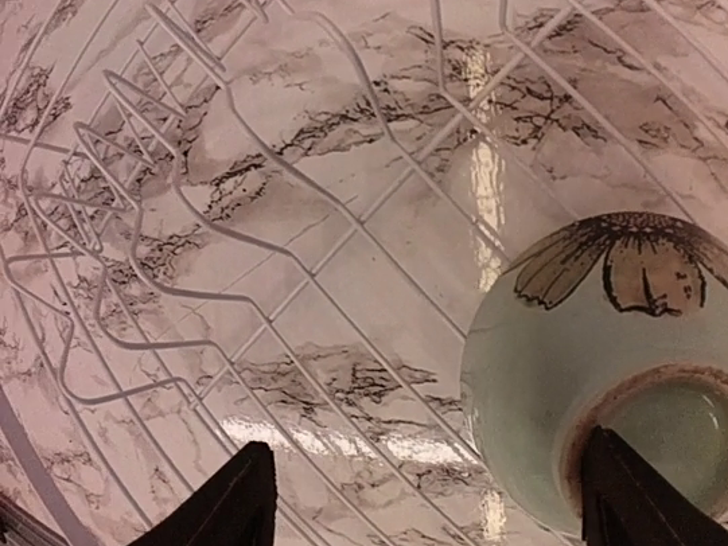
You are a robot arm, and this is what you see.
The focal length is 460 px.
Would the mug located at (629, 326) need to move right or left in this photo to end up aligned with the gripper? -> Left
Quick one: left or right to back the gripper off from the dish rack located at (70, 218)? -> Right
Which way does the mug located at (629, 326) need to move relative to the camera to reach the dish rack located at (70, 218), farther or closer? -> Farther
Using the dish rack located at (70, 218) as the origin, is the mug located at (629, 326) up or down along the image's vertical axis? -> Down
